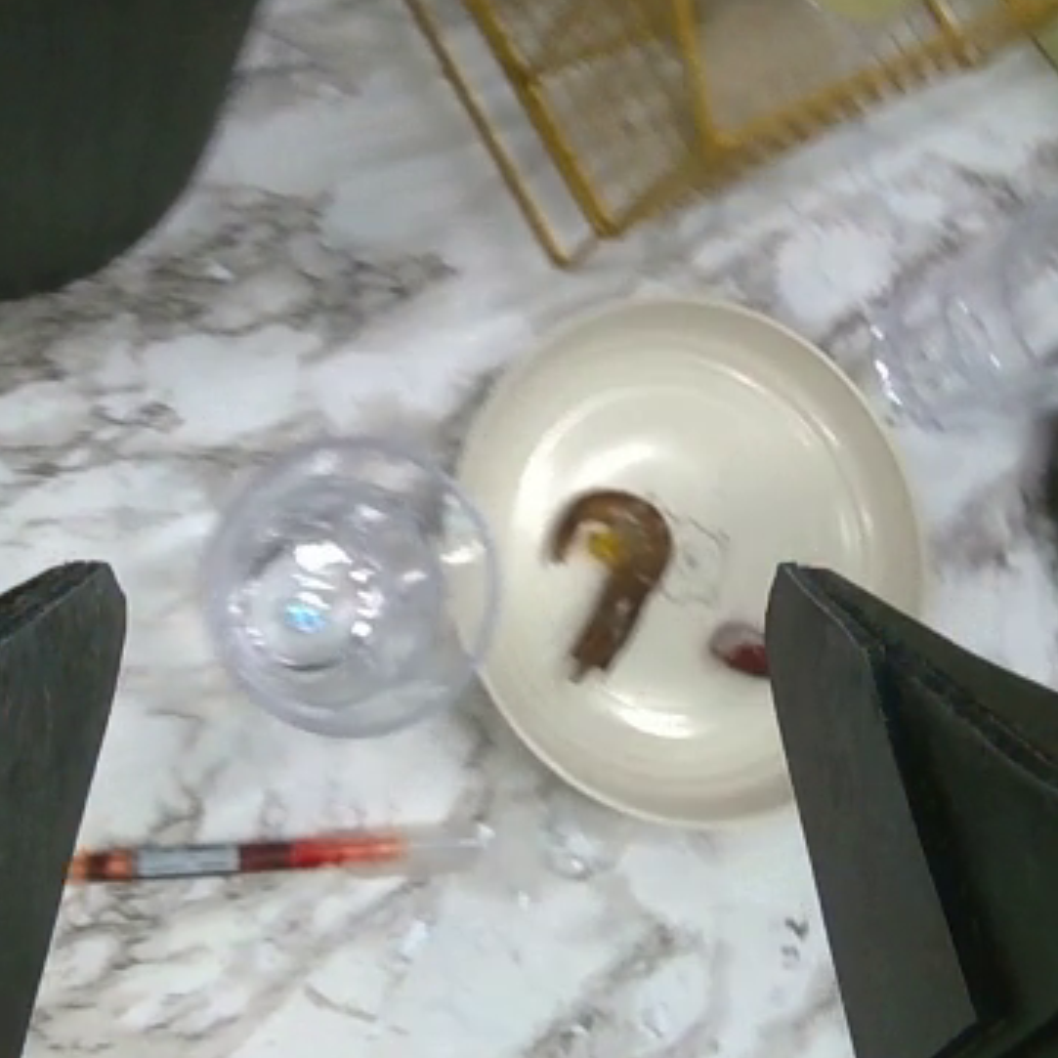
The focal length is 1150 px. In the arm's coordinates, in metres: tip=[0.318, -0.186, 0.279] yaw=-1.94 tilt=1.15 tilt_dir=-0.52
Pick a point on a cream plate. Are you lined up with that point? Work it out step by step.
Cream plate: pixel (696, 405)
Where the gripper would land, going straight down: (227, 690)
Offset right in the image ~ 0.178 m
Offset up in the image ~ 0.115 m
Image right, in the arm's axes = (cos(yaw), sin(yaw)) = (cos(-1.94), sin(-1.94)) = (-0.361, -0.933)
Image up, in the arm's axes = (-sin(yaw), cos(yaw)) = (0.933, -0.361)
Move = offset right * image right + offset up * image up = 0.178 * (-0.361, -0.933) + 0.115 * (0.933, -0.361) = (0.043, -0.208) m
Goal = tip + move = (0.318, -0.186) + (0.043, -0.208) = (0.361, -0.394) m
Length of the move = sqrt(0.043**2 + (-0.208)**2) = 0.212 m
Lined up (within 0.02 m)? 0.212 >= 0.02, so no
